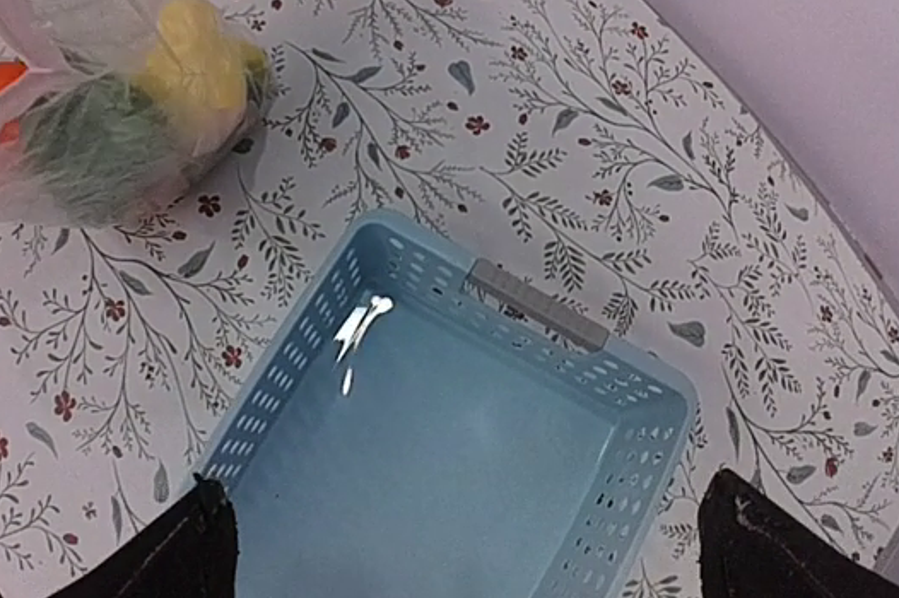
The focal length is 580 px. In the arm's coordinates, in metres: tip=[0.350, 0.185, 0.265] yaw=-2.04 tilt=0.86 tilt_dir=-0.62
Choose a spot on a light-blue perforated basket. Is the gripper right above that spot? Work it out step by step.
Light-blue perforated basket: pixel (474, 484)
Where the gripper would land: (394, 470)
Gap right in the image ≈ 0.048 m
Gap up in the image ≈ -0.008 m
Image right, in the arm's axes = (cos(yaw), sin(yaw)) = (cos(-2.04), sin(-2.04)) = (-0.452, -0.892)
Image up, in the arm's axes = (-sin(yaw), cos(yaw)) = (0.892, -0.452)
Move = gap right × image right + gap up × image up = 0.048 × (-0.452, -0.892) + (-0.008) × (0.892, -0.452) = (-0.029, -0.039) m
Goal = tip + move = (0.350, 0.185) + (-0.029, -0.039) = (0.321, 0.146) m
Length of the move = √((-0.029)² + (-0.039)²) = 0.049 m
Lined up (within 0.02 m)? 0.049 ≥ 0.02, so no
